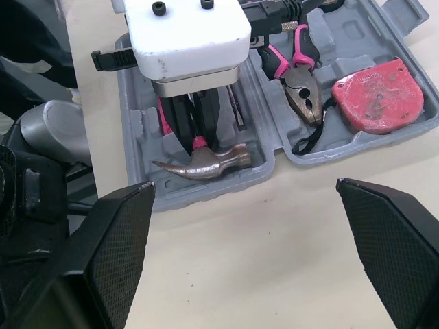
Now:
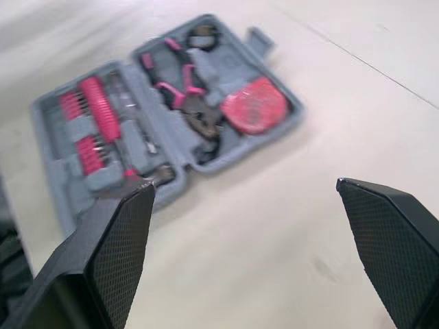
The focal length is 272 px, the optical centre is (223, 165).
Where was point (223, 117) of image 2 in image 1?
[333, 101]
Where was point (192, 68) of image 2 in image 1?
[305, 31]
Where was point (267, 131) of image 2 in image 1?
[388, 131]
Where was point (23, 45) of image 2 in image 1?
out of view
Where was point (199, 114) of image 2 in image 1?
[305, 91]
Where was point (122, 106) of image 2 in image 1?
hidden
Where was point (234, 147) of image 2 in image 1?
[340, 141]
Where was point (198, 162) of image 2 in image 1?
[291, 149]
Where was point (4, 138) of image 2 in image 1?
[86, 73]
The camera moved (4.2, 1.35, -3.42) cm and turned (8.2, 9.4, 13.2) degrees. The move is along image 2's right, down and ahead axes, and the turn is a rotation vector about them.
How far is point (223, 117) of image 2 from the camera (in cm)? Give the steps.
Match in image 1: (333, 101)
Lens distortion: small
Corrected for the turn = (333, 101) rotated by (-8.2, -9.4, -13.2) degrees = (270, 126)
Parallax in x = 270 - 223 = 47 px
Pixels from centre = 270 - 223 = 47 px
Depth = (focal length · move right - pixels from centre · move ahead) / parallax = (272 · 4.2 - 47 · (-3.42)) / 47 = (1142.4 - (-160.74)) / 47 = 1303.14 / 47 = 27.7 cm
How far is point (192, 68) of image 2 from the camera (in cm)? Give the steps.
Match in image 1: (305, 31)
Lens distortion: small
Corrected for the turn = (305, 31) rotated by (-8.2, -9.4, -13.2) degrees = (230, 70)
Parallax in x = 230 - 192 = 38 px
Pixels from centre = 230 - 223 = 7 px
Depth = (focal length · move right - pixels from centre · move ahead) / parallax = (272 · 4.2 - 7 · (-3.42)) / 38 = (1142.4 - (-23.94)) / 38 = 1166.34 / 38 = 30.7 cm
